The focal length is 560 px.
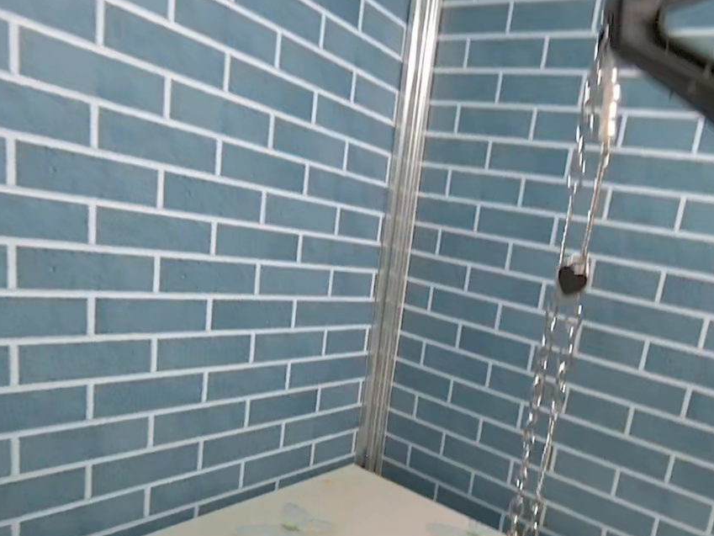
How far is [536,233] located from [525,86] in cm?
18.6

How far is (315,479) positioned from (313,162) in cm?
41.4

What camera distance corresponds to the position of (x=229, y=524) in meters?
0.686

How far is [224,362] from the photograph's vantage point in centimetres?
76.0

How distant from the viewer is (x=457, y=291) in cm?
84.1

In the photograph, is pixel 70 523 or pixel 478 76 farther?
pixel 478 76

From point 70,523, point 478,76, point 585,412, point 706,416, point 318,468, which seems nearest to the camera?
point 706,416

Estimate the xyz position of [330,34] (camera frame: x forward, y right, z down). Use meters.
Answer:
(0.813, -0.023, -0.272)

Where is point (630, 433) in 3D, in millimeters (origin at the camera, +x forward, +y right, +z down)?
(649, 347, 196)

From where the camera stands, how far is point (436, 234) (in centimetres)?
86.9

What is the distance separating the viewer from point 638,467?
64.0cm

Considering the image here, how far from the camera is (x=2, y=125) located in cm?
55.9

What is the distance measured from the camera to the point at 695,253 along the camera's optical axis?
614 mm

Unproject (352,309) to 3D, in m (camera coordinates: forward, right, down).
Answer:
(0.915, -0.002, 0.065)

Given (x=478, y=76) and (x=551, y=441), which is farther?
(x=478, y=76)

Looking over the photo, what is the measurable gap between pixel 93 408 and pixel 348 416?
1.324 ft

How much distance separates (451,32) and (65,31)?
0.487m

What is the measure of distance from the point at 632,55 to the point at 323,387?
2.520ft

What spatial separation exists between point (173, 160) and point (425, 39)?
41.1 centimetres

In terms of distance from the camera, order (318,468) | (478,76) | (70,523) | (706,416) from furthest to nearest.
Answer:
1. (318,468)
2. (478,76)
3. (70,523)
4. (706,416)

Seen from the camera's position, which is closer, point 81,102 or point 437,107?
point 81,102

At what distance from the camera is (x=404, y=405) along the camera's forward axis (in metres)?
0.896

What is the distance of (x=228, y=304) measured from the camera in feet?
2.478
